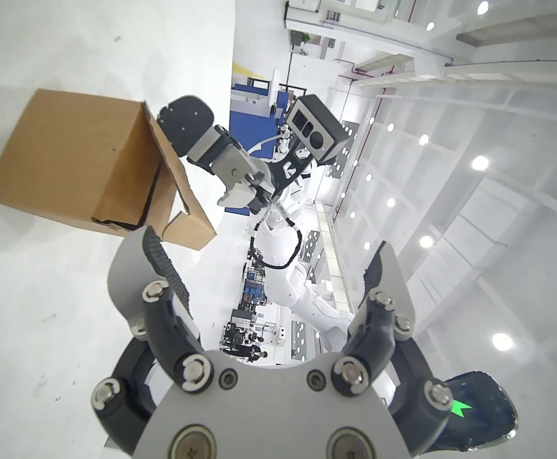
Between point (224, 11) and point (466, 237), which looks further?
point (466, 237)

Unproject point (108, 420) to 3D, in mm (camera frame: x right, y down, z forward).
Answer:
(-48, 55, 55)

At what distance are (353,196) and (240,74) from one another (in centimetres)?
697.4

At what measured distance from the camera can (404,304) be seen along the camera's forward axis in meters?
0.08

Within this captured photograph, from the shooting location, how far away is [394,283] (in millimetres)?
91

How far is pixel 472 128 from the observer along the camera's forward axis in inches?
254.17

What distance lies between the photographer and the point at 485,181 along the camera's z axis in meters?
6.38

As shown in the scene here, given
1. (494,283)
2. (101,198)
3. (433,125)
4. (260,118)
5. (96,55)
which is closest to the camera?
(101,198)

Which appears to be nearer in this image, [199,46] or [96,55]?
[96,55]

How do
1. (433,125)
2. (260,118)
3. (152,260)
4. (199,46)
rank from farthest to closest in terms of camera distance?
(433,125) → (260,118) → (199,46) → (152,260)

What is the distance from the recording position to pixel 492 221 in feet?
19.93

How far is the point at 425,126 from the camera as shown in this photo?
741.3cm

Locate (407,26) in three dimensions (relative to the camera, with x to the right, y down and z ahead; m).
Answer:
(3.952, -6.047, 5.428)

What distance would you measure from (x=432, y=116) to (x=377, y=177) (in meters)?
2.79

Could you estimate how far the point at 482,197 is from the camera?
6402 mm

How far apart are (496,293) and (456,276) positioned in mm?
1145

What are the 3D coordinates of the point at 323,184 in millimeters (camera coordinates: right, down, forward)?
(2261, -2156, 8926)

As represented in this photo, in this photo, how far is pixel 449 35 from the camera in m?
5.36

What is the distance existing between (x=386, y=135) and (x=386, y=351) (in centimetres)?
1018.3

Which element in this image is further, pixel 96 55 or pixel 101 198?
pixel 96 55

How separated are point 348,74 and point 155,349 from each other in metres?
9.96

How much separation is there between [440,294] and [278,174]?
9.06 m

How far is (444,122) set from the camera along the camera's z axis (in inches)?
278.46
